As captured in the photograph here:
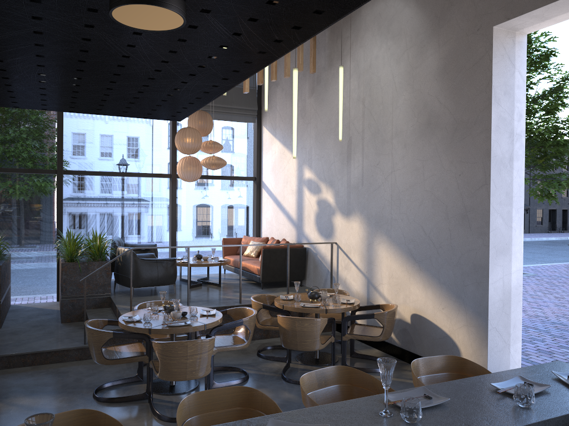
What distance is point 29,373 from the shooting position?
5675mm

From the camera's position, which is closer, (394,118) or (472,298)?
(472,298)

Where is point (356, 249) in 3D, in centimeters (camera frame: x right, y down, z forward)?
(106, 54, 727)

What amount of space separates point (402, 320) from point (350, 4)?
19.5 ft

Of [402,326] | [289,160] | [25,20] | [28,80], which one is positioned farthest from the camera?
[289,160]

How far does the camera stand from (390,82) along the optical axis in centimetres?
655

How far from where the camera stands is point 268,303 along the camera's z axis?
677cm

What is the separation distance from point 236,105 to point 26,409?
7106 millimetres

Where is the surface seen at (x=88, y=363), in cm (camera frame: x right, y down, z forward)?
(-241, 185, 607)

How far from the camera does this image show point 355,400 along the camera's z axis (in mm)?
2200

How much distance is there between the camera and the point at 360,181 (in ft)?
23.6

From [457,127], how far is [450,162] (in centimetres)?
39

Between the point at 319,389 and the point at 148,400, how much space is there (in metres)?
2.75

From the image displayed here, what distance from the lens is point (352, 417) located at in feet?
6.63

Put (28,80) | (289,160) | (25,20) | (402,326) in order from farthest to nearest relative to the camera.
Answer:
(289,160), (402,326), (28,80), (25,20)

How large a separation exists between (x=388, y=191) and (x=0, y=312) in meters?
5.69

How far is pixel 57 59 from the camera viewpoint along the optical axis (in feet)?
3.76

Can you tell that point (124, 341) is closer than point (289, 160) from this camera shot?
Yes

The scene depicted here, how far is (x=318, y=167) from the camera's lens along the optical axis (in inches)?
328

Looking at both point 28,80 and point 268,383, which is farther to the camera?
point 268,383

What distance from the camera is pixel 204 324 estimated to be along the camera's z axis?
4.98 meters

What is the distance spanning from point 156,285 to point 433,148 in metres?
4.55

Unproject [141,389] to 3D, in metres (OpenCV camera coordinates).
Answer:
(-1.51, 1.87, 5.22)
